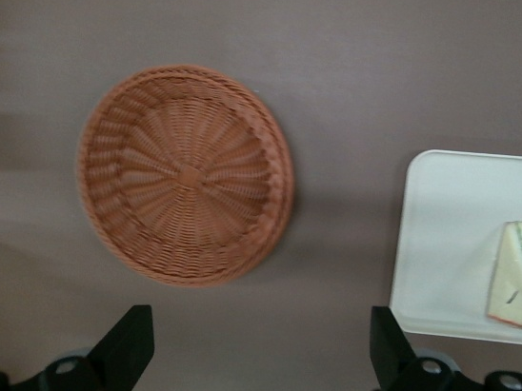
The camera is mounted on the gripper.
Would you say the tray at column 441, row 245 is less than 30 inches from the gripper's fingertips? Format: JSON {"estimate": true}
